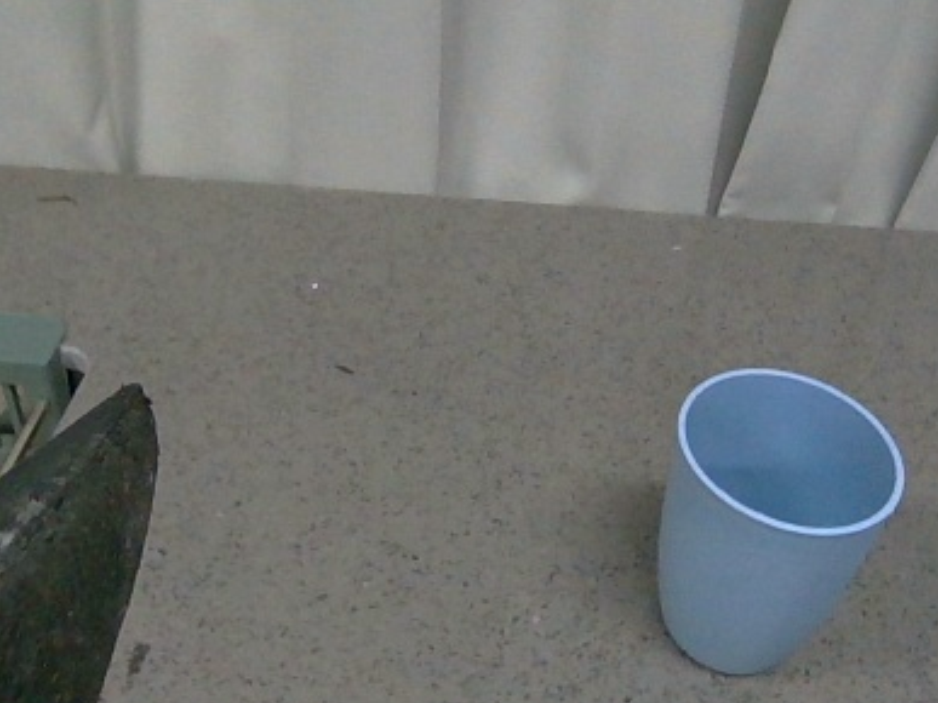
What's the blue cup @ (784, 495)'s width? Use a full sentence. A grasp on the blue cup @ (784, 495) requires a jaw opening of about 71 mm.
